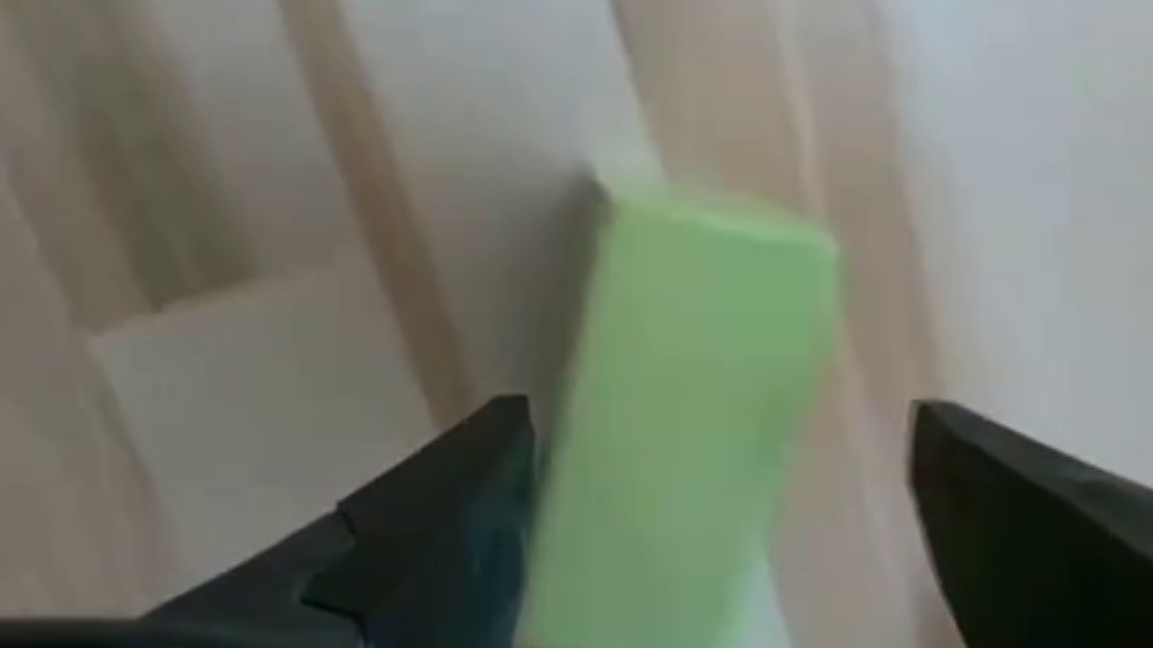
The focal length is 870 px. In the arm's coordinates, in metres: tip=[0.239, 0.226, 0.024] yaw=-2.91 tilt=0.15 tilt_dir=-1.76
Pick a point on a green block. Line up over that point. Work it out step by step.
Green block: at (706, 330)
Where the gripper would land: (732, 427)
Offset right in the picture ≈ -0.003 m
Offset up in the picture ≈ 0.012 m
Picture right, in the arm's axes = (cos(yaw), sin(yaw)) = (cos(-2.91), sin(-2.91)) = (-0.973, -0.230)
Picture up, in the arm's axes = (-sin(yaw), cos(yaw)) = (0.230, -0.973)
Move = offset right × picture right + offset up × picture up = -0.003 × (-0.973, -0.230) + 0.012 × (0.230, -0.973) = (0.006, -0.011) m
Target = tip + move = (0.239, 0.226) + (0.006, -0.011) = (0.245, 0.215) m
Distance to move = √(0.006² + (-0.011)²) = 0.013 m
Lined up already (within 0.02 m)? 0.013 < 0.02, so yes
